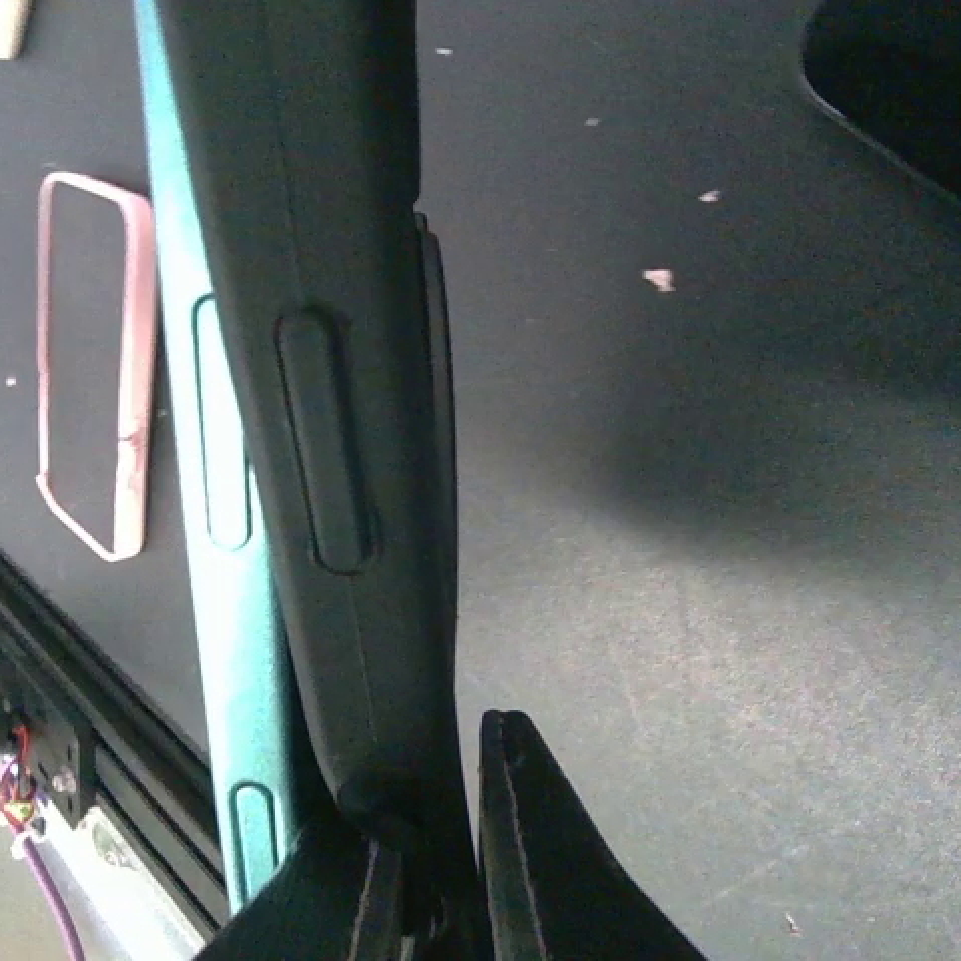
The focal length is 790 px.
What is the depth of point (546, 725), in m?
0.198
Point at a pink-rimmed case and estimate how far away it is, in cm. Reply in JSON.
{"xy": [137, 213], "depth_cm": 27.8}
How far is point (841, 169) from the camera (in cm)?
13.3
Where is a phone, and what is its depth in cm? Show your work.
Position in the image: (97, 249)
Edges: (97, 179), (97, 552)
Apparent size = 552 - 179 = 373 px
True size ≈ 15.4 cm
Distance from the camera = focal length · true size / apparent size = 790 · 15.4 / 373 = 32.6 cm
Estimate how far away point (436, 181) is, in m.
0.194
